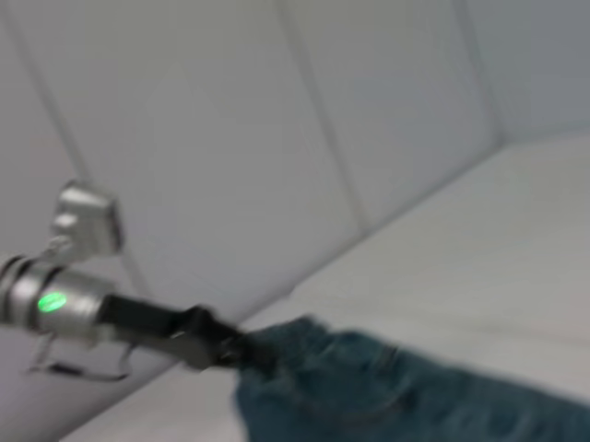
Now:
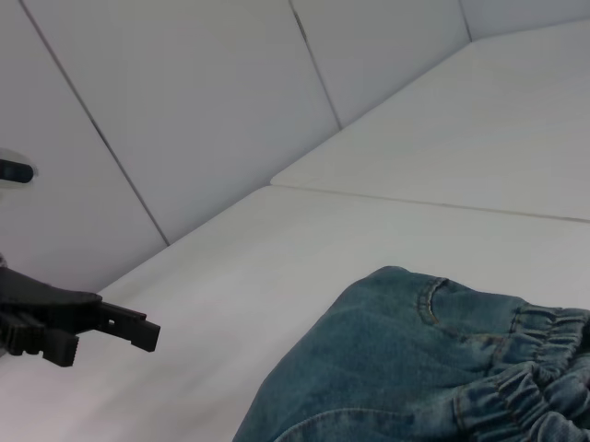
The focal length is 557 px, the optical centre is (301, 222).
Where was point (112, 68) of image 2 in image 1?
[133, 177]
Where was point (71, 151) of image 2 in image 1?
[81, 262]
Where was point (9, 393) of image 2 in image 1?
out of view
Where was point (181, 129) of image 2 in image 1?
[199, 240]
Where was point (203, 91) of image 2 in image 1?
[225, 202]
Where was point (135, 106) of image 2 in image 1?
[154, 216]
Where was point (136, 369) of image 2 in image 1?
out of view
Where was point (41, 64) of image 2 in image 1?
[59, 173]
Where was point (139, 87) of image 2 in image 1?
[159, 197]
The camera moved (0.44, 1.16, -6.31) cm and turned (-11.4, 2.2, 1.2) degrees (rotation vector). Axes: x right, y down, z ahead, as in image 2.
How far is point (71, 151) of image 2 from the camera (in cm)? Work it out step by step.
Match in image 1: (81, 262)
Lens distortion: small
With the camera's turn undone = (81, 262) rotated by (11.4, -2.2, -1.2) degrees = (54, 155)
Shift in x = 54 - 71 = -17 px
Pixels from centre = 54 - 301 = -247 px
Depth = (focal length · move right - pixels from centre · move ahead) / shift = (557 · 0.44 - (-247) · (-6.31)) / (-17) = (245.08 - 1558.57) / (-17) = -1313.49 / (-17) = 77.3 cm
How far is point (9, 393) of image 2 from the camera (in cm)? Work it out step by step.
Match in image 1: out of view, so can't triangulate
Estimated depth ≈ 66.5 cm
